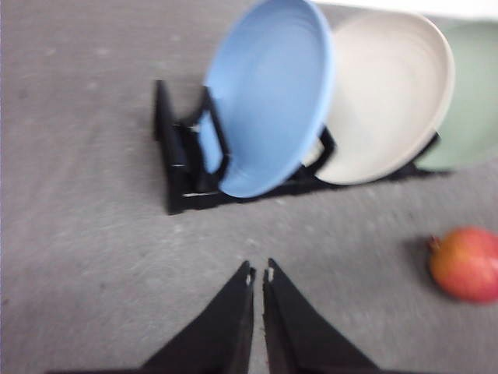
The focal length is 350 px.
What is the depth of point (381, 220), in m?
0.440
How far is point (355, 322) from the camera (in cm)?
34.9
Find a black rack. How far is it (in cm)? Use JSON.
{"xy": [177, 167], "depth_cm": 31.9}
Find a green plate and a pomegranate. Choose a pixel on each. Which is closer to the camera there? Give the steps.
Green plate: at (475, 102), depth ~ 46.3 cm
Pomegranate: at (466, 264), depth ~ 35.7 cm
Compare the depths: 35.7 < 46.3
Closer to the camera: pomegranate
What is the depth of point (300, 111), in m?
0.317
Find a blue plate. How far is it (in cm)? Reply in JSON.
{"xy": [272, 93], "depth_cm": 36.9}
